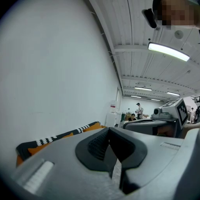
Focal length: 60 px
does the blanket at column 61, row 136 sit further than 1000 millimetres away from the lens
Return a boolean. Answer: false
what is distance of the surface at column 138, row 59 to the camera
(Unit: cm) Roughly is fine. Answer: 161 centimetres
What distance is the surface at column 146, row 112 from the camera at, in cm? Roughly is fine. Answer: 435 centimetres
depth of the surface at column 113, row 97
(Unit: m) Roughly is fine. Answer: 2.85 metres
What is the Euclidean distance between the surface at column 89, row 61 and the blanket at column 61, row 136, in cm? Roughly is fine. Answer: 124 centimetres
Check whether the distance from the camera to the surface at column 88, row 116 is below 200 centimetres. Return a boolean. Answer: true
